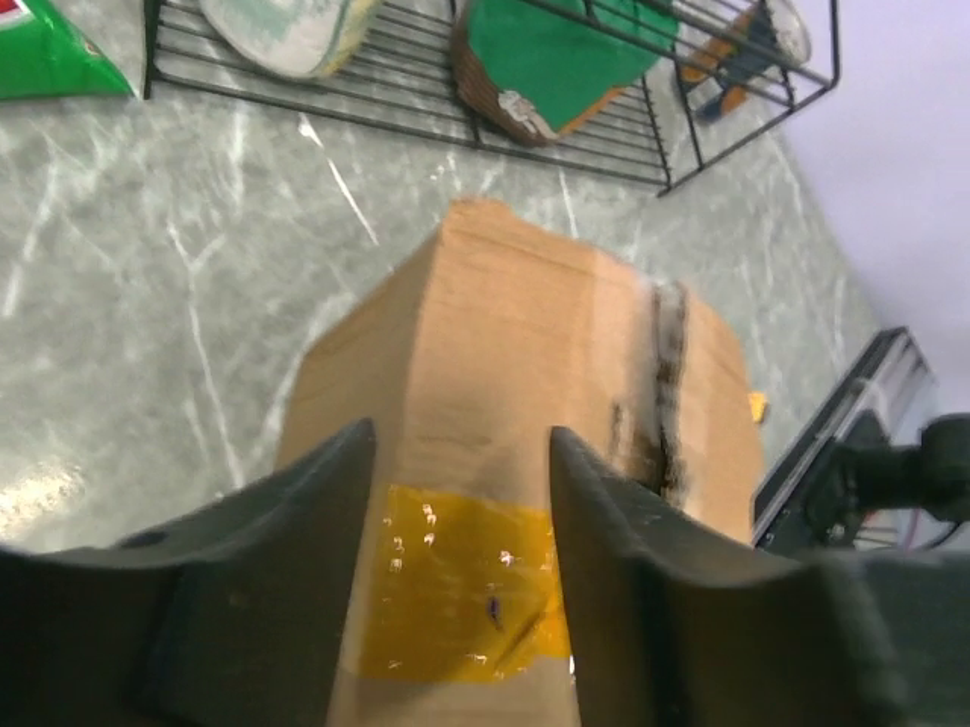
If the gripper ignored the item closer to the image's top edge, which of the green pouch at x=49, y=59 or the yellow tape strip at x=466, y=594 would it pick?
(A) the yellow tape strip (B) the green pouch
(A)

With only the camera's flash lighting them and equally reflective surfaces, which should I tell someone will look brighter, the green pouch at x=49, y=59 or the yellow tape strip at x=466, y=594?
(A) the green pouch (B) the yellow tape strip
(B)

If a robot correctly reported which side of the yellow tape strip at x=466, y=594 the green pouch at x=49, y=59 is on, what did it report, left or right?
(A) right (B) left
(B)

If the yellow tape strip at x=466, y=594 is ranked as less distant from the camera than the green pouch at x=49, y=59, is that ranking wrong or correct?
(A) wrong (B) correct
(B)

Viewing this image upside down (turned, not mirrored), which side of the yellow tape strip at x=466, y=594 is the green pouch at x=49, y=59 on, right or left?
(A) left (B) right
(B)

